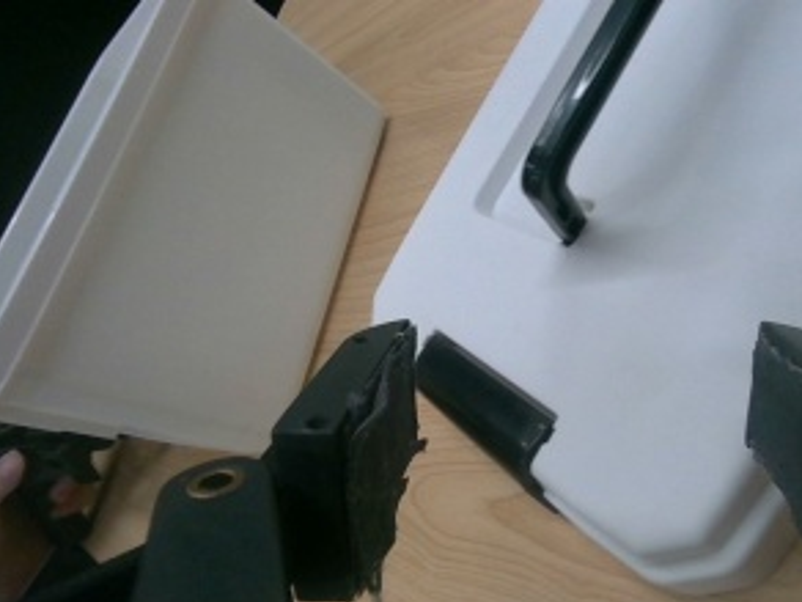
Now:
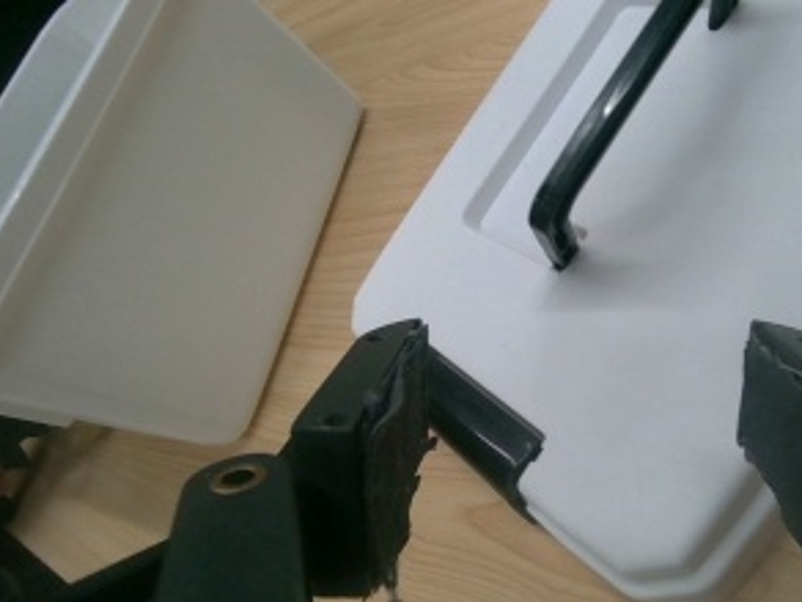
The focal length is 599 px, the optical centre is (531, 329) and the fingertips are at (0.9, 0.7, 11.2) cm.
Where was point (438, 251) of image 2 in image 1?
[452, 241]
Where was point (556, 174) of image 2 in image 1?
[544, 136]
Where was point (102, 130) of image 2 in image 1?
[130, 149]
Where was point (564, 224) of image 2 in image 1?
[563, 193]
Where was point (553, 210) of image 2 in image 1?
[545, 174]
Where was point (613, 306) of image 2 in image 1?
[622, 277]
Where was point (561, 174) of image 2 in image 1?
[550, 135]
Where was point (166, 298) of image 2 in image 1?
[198, 309]
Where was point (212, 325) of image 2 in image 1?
[245, 335]
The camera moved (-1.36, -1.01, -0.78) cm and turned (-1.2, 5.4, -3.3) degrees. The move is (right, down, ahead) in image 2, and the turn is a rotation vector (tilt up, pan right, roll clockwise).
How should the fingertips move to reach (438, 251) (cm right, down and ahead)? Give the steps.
In image 1: (452, 241)
Lens distortion: small
Corrected for the turn = (452, 241) rotated by (1.2, -5.4, 3.3) degrees = (399, 220)
Parallax in x = 399 - 438 = -39 px
Pixels from centre = 399 - 531 = -132 px
Depth = (focal length · move right - pixels from centre · move ahead) / parallax = (599 · (-1.36) - (-132) · (-0.78)) / (-39) = (-814.64 - 102.96) / (-39) = -917.6 / (-39) = 23.5 cm
Right of the camera = (x - centre x) · depth / focal length = (438 - 531) · 23.5 / 599 = -3.6 cm
Down from the camera = (y - centre y) · depth / focal length = (251 - 329) · 23.5 / 599 = -3.1 cm
From the fingertips = (right, down, depth) - fingertips = (-3.6, -3.1, 23.5) - (0.9, 0.7, 11.2) = (-4.5, -3.8, 12.3) cm
Is that point where the fingertips would close? no
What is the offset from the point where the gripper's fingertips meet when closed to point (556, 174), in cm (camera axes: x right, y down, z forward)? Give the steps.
In image 1: (544, 136)
Lens distortion: small
Corrected for the turn = (544, 136) rotated by (1.2, -5.4, 3.3) degrees = (499, 121)
Parallax in x = 499 - 556 = -57 px
Pixels from centre = 499 - 531 = -32 px
Depth = (focal length · move right - pixels from centre · move ahead) / parallax = (599 · (-1.36) - (-32) · (-0.78)) / (-57) = (-814.64 - 24.96) / (-57) = -839.6 / (-57) = 14.7 cm
Right of the camera = (x - centre x) · depth / focal length = (556 - 531) · 14.7 / 599 = 0.6 cm
Down from the camera = (y - centre y) · depth / focal length = (174 - 329) · 14.7 / 599 = -3.8 cm
From the fingertips = (right, down, depth) - fingertips = (0.6, -3.8, 14.7) - (0.9, 0.7, 11.2) = (-0.3, -4.5, 3.5) cm
Is that point where the fingertips would close? no
